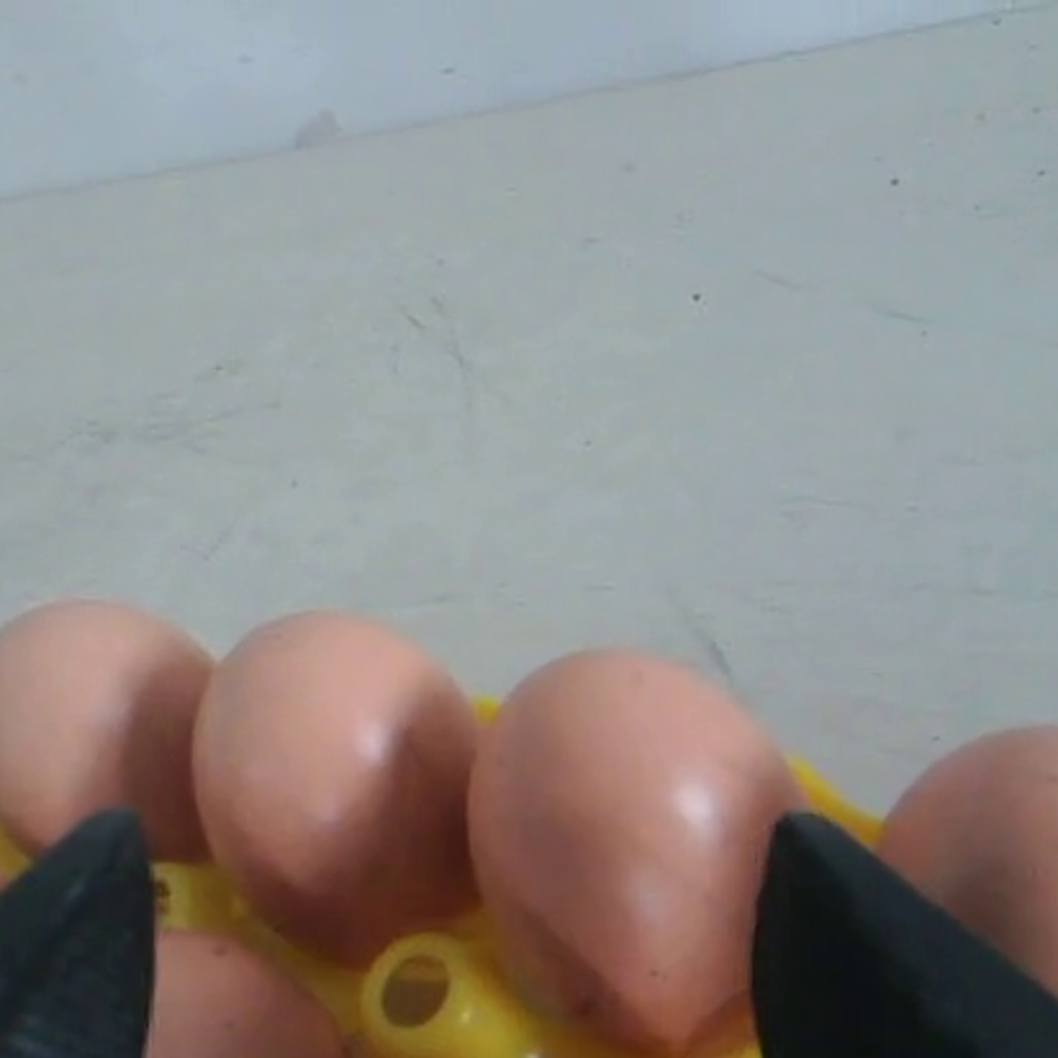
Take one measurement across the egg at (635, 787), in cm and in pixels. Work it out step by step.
Real span: about 4.4 cm
Opposite edges: (568, 1018), (672, 663)
Apparent span = sqrt((672 - 568)^2 + (1018 - 663)^2) = 370 px
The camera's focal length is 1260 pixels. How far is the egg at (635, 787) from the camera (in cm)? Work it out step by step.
Distance from the camera = focal length * real span / apparent span = 1260 * 4.4 / 370 = 15.0 cm
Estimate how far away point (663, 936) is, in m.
0.143
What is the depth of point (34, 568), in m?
0.341
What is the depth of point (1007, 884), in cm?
12.6
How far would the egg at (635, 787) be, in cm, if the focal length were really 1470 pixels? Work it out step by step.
Distance from the camera = focal length * real span / apparent span = 1470 * 4.4 / 370 = 17.5 cm
